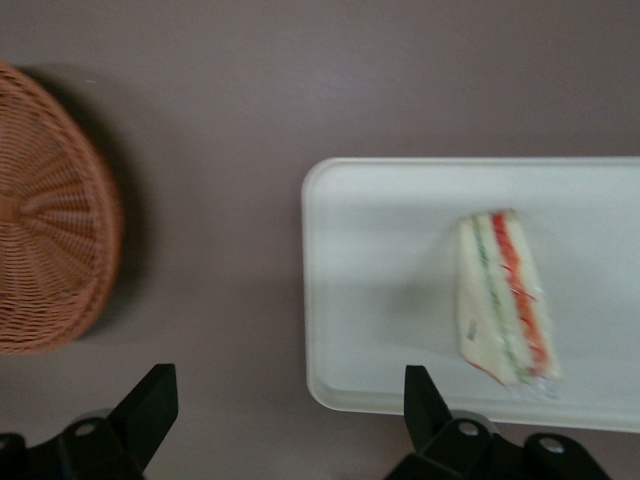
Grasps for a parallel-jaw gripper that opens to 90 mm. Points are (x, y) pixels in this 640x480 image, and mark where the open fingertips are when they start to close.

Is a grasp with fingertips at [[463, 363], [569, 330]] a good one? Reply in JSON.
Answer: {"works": true}

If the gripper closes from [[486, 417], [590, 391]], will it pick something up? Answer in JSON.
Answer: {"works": false, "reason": "misses"}

